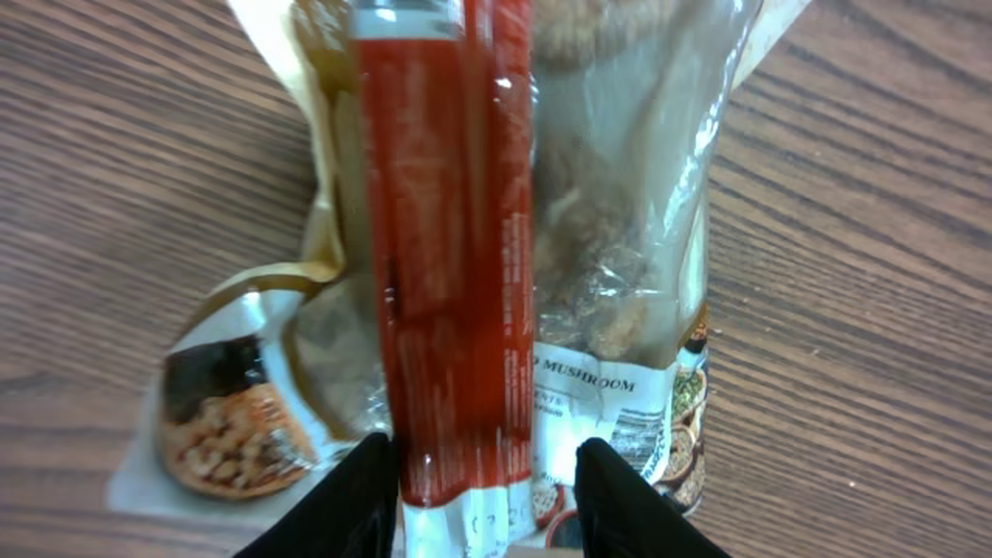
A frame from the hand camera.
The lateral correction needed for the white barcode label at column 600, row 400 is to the right.
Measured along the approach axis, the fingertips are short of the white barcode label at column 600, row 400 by 15mm.
